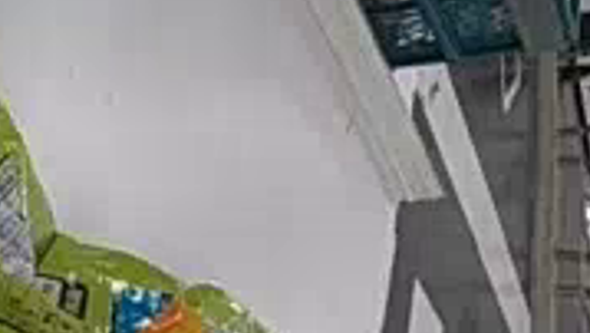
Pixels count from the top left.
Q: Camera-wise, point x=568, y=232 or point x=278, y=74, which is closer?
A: Point x=278, y=74
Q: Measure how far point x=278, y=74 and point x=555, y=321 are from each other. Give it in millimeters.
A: About 6851 millimetres
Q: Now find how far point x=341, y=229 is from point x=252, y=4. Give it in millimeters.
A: About 196 millimetres
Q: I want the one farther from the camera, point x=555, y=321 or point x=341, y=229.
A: Point x=555, y=321
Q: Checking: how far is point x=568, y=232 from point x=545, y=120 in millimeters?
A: About 1258 millimetres
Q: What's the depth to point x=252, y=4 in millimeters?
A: About 446 millimetres
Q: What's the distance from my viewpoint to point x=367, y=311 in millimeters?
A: About 600 millimetres
